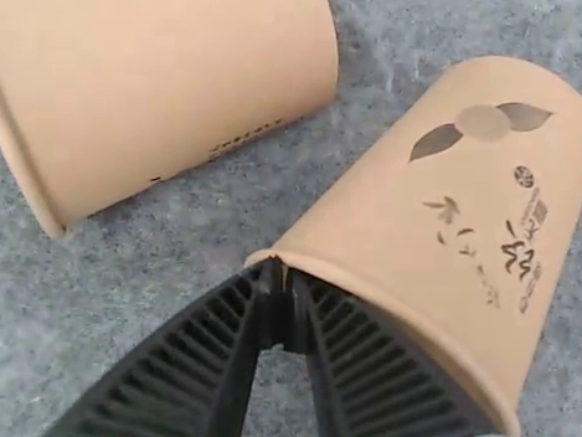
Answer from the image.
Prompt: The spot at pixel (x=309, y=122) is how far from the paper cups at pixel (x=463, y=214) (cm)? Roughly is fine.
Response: 9cm.

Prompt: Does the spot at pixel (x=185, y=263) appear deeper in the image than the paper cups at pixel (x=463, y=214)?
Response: Yes.

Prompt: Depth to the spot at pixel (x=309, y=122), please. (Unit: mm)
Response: 197mm.

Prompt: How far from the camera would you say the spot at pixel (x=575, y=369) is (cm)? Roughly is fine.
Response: 18cm.

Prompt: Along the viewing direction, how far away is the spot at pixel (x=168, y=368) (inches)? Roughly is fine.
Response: 4in.

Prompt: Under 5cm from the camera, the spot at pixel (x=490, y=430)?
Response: No.

